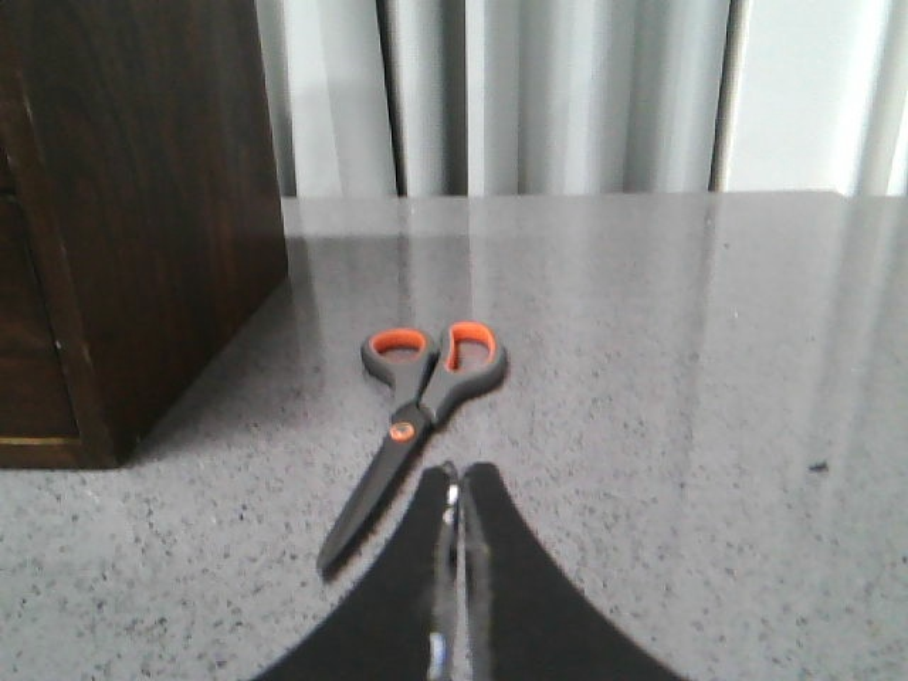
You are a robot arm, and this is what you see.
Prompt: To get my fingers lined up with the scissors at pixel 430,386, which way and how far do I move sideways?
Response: 0.012 m to the left

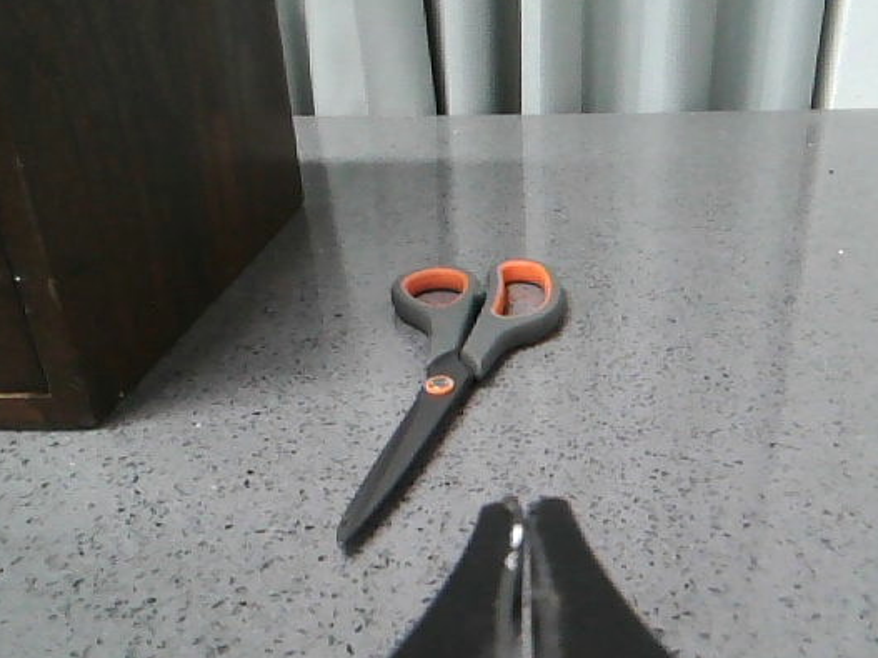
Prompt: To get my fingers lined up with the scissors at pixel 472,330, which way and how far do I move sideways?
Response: 0.019 m to the left

